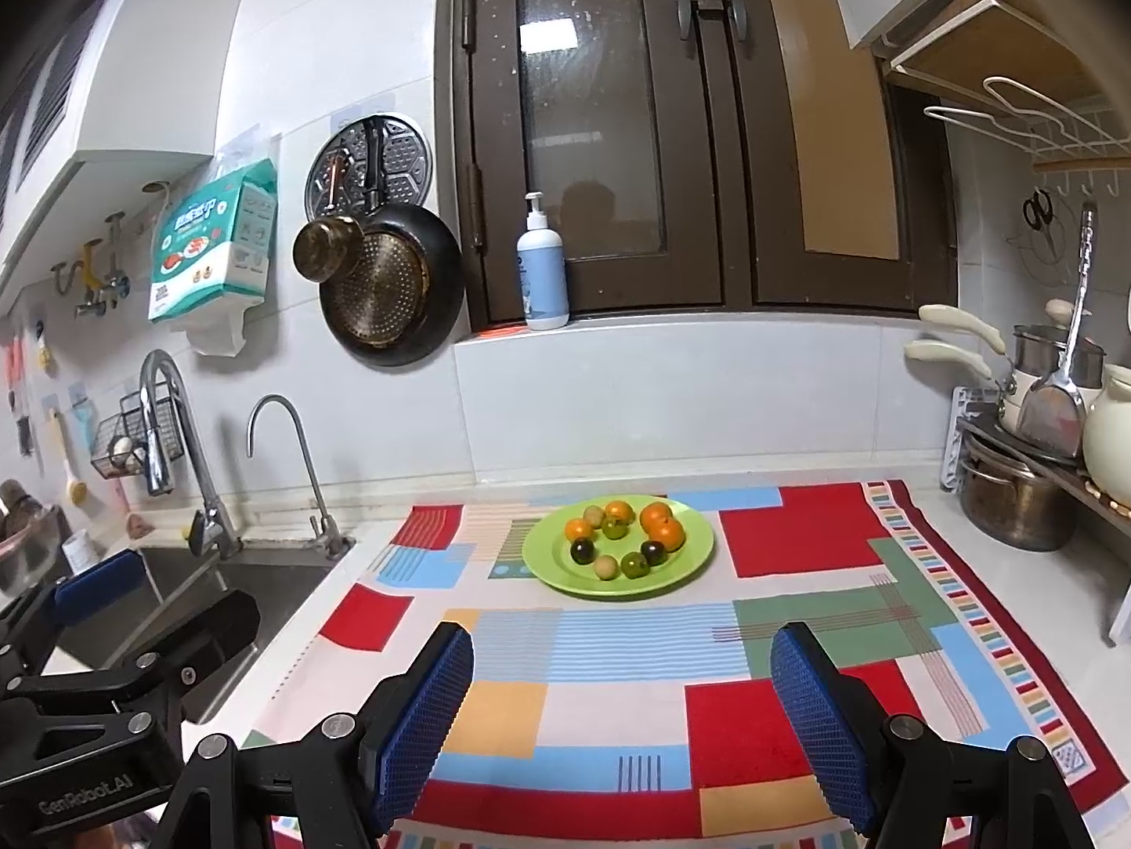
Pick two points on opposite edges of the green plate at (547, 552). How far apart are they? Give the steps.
True size ~ 21.5 cm
Edge pixels: (523, 546), (713, 546)
Apparent size = 713 - 523 = 190 px
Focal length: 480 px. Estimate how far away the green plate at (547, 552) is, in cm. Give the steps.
Depth = focal length * true size / apparent size = 480 * 21.5 / 190 = 54.3 cm
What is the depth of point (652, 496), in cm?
64.0
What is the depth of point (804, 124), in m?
0.504
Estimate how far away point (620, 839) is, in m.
0.243
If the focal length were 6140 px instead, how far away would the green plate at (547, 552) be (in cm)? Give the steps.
Depth = focal length * true size / apparent size = 6140 * 21.5 / 190 = 694.8 cm
